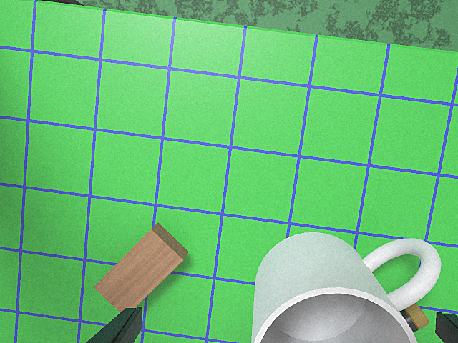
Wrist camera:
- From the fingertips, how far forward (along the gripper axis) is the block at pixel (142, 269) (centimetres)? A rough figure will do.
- 13 cm
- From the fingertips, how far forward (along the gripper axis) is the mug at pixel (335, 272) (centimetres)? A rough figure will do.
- 7 cm
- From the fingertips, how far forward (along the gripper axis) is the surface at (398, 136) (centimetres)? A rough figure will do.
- 15 cm
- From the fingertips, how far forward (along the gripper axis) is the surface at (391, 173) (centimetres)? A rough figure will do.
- 15 cm
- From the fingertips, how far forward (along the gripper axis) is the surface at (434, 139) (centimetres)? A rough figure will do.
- 15 cm
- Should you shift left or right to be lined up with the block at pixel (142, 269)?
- left
